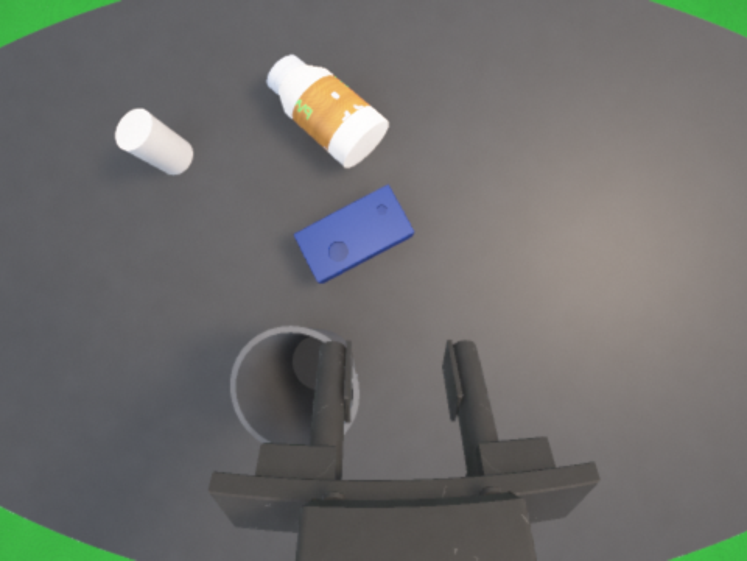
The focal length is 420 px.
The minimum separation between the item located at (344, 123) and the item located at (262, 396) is 10.9 centimeters.
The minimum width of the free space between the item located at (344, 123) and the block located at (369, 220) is 2.6 centimeters.
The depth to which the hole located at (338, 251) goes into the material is 0.5 centimeters.
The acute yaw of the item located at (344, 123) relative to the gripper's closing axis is 45°.
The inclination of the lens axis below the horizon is 88°.
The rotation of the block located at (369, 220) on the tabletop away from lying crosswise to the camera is 28°.
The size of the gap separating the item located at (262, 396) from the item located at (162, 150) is 15.2 centimeters.
